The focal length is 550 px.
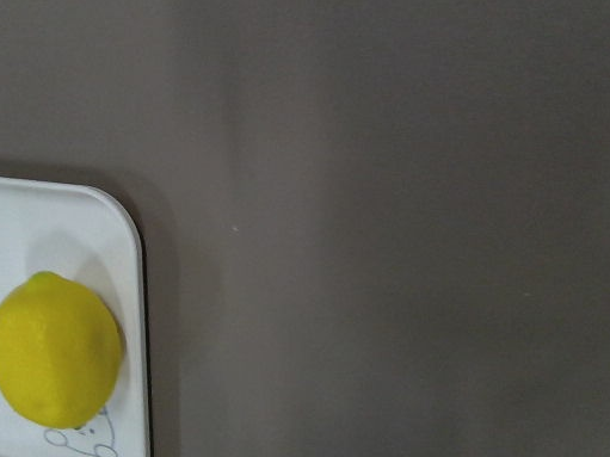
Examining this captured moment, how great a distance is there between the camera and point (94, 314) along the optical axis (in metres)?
0.291

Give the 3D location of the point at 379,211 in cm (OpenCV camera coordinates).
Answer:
(3.4, -0.8, 25.7)

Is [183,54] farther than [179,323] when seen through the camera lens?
No

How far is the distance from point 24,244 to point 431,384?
24.9 centimetres

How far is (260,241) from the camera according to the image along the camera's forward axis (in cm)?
28.0

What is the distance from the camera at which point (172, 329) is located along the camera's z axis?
31.1 cm

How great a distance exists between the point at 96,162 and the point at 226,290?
0.100 m

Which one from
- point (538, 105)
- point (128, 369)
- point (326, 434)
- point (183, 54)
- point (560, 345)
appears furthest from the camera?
point (128, 369)

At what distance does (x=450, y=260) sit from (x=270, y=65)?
12.2cm

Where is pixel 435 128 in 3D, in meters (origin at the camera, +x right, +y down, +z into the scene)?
(0.056, -0.043, 0.241)

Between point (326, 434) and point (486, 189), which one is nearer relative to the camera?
point (486, 189)

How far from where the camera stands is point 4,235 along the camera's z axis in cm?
33.2

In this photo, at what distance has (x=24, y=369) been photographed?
0.871ft

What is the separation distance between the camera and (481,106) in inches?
9.18

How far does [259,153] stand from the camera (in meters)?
0.268

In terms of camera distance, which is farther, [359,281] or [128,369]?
[128,369]

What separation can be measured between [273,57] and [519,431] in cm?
20.9

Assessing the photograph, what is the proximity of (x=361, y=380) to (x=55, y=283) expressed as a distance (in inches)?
6.70

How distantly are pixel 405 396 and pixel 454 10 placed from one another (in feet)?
0.587

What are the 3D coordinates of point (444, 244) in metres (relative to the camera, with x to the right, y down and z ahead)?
(0.063, 0.007, 0.252)

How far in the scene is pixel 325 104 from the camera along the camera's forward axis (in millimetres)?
253

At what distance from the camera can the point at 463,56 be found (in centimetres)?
23.1

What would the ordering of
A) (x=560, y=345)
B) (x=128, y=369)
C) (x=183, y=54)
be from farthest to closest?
(x=128, y=369), (x=183, y=54), (x=560, y=345)
